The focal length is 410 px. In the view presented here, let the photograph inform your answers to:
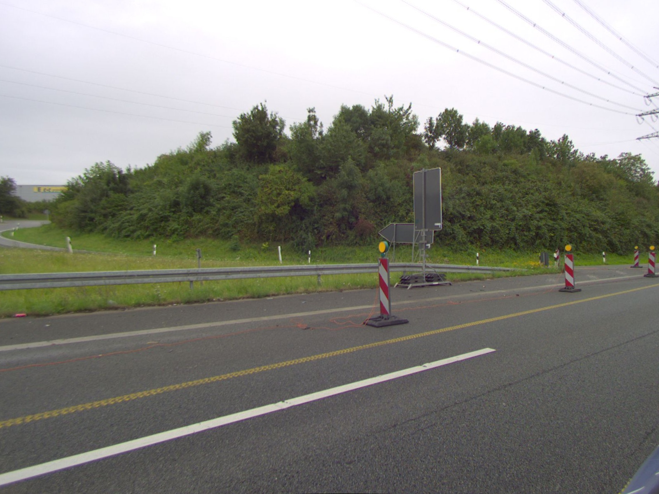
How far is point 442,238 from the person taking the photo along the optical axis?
1344 inches

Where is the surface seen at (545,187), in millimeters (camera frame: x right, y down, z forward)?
(23278, -6163, 43233)

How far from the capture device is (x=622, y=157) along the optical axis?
69.5 metres

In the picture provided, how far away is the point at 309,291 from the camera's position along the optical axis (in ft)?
39.3

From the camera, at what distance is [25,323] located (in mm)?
7393

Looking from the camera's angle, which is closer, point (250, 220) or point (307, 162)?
point (250, 220)

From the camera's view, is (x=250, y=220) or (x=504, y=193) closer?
(x=250, y=220)

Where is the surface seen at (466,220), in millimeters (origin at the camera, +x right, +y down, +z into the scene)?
(11719, -2178, 34556)

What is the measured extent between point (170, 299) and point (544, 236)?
117ft

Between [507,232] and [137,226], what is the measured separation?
108 ft

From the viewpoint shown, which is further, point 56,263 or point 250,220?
point 250,220

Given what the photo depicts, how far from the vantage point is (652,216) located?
50868 millimetres

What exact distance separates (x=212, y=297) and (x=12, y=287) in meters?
3.97

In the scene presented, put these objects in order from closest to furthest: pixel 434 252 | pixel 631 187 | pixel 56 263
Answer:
pixel 56 263 → pixel 434 252 → pixel 631 187

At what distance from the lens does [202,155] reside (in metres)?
46.4

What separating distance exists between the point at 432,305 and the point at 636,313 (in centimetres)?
435

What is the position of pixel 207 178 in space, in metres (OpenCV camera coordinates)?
(-10.93, -5.90, 36.98)

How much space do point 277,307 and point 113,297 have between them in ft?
12.6

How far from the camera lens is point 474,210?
117 feet

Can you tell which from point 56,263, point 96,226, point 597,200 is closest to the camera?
point 56,263

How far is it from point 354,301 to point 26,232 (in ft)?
187

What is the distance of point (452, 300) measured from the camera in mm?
10294

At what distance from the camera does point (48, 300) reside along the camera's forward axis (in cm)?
892
